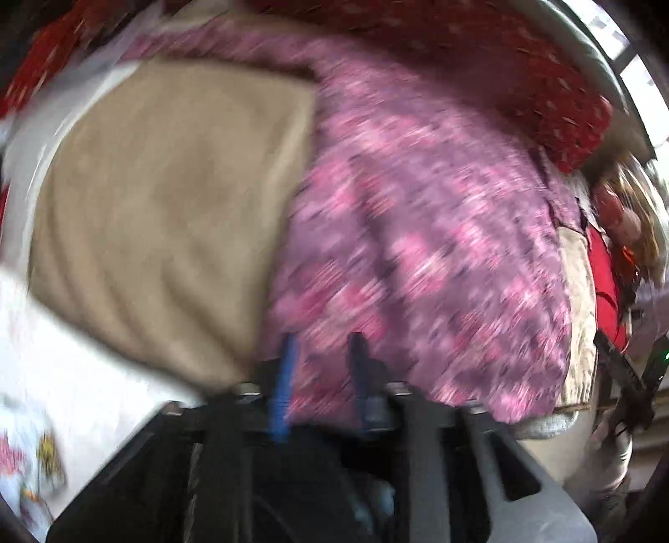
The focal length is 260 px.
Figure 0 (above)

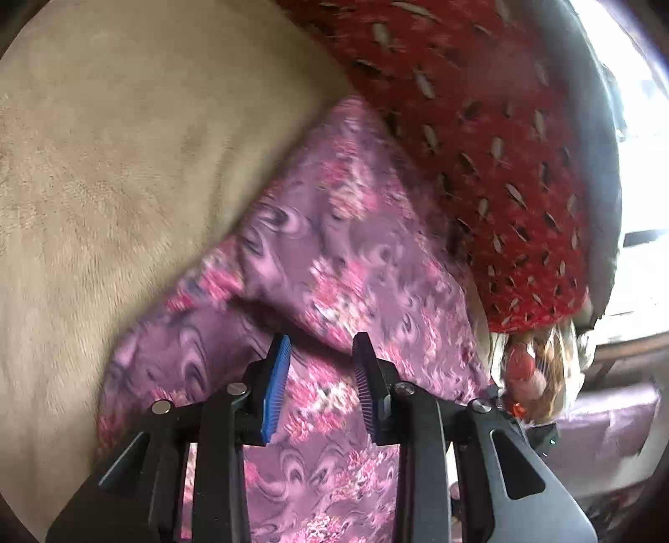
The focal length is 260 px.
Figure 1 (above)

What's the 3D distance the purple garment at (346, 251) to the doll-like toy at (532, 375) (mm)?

985 millimeters

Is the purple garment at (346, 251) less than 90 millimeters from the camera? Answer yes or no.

no

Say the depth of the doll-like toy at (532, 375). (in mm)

664 millimeters

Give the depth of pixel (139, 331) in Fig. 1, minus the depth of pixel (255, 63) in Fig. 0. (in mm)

-158 millimeters

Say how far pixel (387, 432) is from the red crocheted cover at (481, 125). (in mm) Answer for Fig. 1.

384 millimeters

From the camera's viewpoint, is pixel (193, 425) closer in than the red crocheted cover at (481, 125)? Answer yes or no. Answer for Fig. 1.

yes

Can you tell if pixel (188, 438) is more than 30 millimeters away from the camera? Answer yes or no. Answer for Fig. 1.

yes

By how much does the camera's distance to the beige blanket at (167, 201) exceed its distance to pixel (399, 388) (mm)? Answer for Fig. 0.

91 millimeters

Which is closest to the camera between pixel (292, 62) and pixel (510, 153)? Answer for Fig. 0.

pixel (292, 62)

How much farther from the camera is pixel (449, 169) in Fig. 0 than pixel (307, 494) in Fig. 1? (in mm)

128 millimeters

